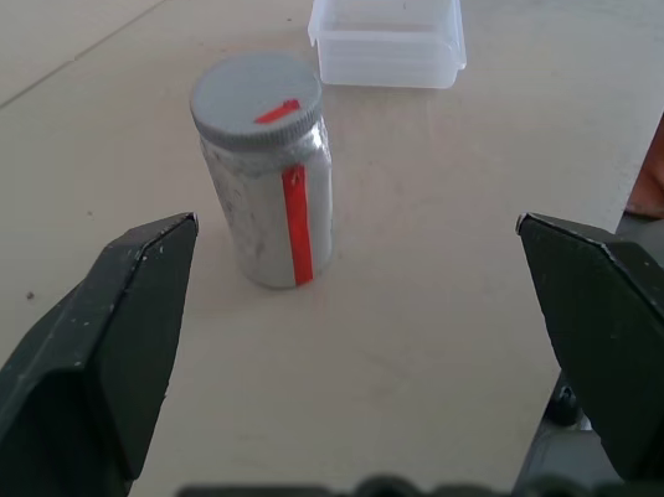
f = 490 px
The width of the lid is 0.046 metres.
